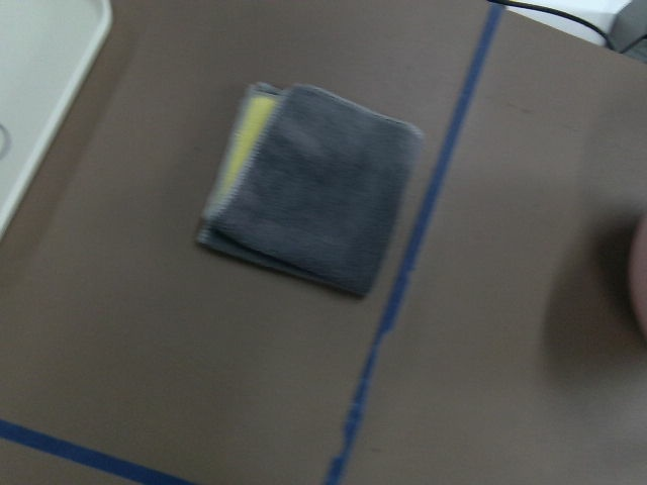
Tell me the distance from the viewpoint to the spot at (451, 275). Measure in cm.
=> approximately 32.6 cm
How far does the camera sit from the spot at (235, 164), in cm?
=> approximately 31.4 cm
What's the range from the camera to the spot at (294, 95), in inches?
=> approximately 12.8 in
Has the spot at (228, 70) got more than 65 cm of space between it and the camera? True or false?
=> false
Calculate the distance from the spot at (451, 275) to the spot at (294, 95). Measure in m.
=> approximately 0.166 m
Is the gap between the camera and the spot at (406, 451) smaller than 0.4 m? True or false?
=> true
